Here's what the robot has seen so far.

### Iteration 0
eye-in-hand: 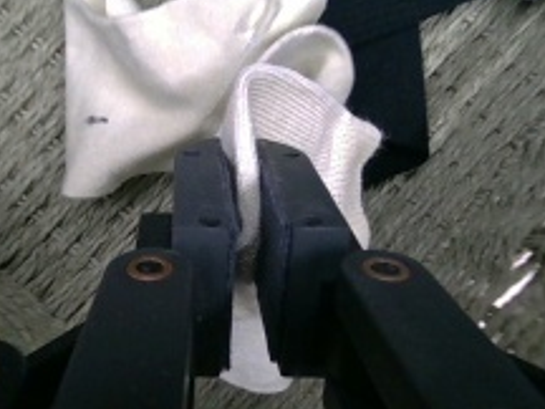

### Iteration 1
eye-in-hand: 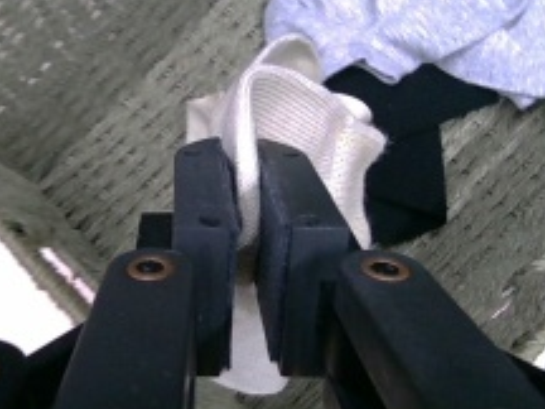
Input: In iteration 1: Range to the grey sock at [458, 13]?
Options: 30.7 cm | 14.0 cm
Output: 30.7 cm
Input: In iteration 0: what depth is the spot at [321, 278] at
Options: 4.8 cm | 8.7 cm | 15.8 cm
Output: 8.7 cm
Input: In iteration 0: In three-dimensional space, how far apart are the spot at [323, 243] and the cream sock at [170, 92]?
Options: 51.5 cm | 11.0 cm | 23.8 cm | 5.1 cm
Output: 11.0 cm
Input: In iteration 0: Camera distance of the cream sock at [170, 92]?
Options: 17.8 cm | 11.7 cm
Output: 17.8 cm
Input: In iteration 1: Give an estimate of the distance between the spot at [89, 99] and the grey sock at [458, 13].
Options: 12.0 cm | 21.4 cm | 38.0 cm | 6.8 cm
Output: 21.4 cm
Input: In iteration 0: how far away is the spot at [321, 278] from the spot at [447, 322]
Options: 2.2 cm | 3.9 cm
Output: 2.2 cm
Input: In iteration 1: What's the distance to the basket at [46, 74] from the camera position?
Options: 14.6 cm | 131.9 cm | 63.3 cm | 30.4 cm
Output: 30.4 cm
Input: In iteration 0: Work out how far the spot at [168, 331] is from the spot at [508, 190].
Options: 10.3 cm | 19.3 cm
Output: 19.3 cm
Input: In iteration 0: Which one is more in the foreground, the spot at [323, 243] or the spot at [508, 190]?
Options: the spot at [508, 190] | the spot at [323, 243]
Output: the spot at [323, 243]
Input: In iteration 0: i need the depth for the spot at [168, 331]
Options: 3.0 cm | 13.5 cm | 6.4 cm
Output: 6.4 cm
